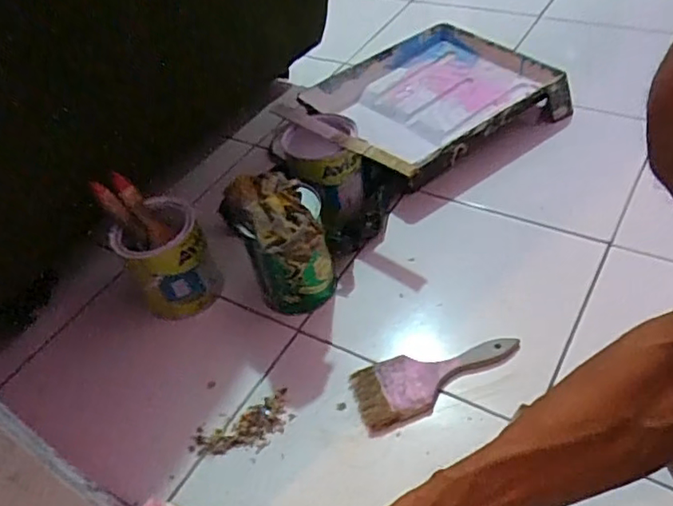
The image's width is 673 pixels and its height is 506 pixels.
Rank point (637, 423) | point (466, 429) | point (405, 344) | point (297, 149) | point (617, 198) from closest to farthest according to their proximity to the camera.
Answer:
point (637, 423)
point (466, 429)
point (405, 344)
point (297, 149)
point (617, 198)

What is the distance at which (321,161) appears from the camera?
2.589ft

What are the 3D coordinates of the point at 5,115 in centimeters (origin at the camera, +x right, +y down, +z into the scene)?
(-36.6, -15.1, 66.5)

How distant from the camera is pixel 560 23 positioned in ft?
4.098

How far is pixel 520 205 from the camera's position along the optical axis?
98.4 centimetres

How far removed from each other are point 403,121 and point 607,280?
439 mm

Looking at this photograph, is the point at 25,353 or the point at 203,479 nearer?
the point at 203,479

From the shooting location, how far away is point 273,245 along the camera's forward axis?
627mm

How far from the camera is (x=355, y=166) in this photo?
0.799m

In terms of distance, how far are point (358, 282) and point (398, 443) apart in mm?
224

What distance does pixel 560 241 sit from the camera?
0.774m

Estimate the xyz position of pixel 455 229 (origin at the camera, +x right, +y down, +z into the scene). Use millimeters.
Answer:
(169, -32, 825)

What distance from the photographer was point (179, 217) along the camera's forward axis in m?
0.769

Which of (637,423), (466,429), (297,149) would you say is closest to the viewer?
(637,423)

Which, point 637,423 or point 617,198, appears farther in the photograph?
point 617,198

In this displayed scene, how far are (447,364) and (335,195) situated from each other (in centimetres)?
29.1

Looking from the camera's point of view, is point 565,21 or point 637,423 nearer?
point 637,423

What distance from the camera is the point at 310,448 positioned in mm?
625

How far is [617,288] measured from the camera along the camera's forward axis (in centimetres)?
70.4

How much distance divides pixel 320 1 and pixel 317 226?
1.918ft

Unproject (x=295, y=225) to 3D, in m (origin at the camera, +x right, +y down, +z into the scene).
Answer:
(-0.045, -0.031, 0.651)

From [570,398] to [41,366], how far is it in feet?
2.299

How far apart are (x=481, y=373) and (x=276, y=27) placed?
0.714m
